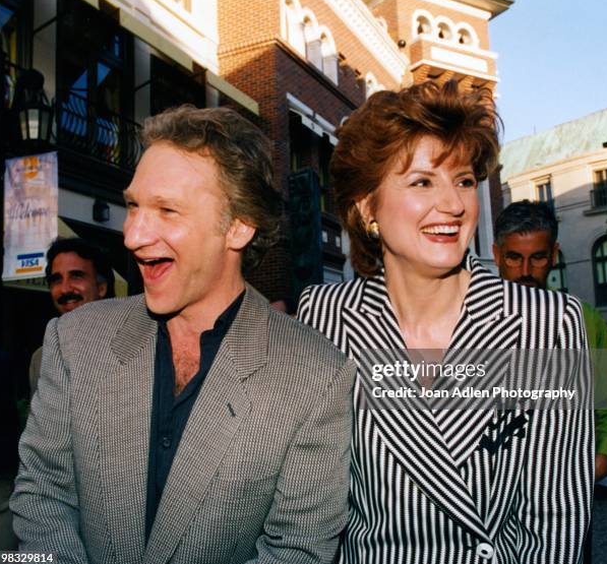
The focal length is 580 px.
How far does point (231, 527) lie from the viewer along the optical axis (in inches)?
69.2

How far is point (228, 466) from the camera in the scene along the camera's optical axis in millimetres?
1774

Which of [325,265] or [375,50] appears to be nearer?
[325,265]

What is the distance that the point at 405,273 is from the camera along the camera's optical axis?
7.17 feet

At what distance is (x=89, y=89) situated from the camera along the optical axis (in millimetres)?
10244

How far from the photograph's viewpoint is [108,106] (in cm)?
1080

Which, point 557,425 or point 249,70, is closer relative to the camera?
point 557,425

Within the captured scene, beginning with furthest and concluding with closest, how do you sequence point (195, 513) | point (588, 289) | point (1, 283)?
point (588, 289) > point (1, 283) > point (195, 513)

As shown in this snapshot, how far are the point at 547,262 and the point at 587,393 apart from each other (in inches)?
62.7

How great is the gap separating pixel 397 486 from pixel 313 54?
15548 millimetres

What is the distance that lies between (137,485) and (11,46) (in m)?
9.35

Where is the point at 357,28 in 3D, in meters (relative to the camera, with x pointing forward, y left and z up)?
(17.93, -1.67, 7.86)

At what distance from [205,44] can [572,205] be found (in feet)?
98.8

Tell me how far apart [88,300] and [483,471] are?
319 cm

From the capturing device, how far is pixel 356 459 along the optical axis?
6.47 feet

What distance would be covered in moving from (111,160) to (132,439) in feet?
30.7

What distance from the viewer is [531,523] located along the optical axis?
1881mm

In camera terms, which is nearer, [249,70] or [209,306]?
[209,306]

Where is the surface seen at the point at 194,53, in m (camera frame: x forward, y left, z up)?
(13.18, 2.48, 5.22)

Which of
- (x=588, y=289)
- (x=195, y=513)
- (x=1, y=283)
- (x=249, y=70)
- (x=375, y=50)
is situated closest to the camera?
(x=195, y=513)

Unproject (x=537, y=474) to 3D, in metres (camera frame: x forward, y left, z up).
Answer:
(1.86, -0.75, -0.62)

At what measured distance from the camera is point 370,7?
2350cm

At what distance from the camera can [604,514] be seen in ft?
17.4
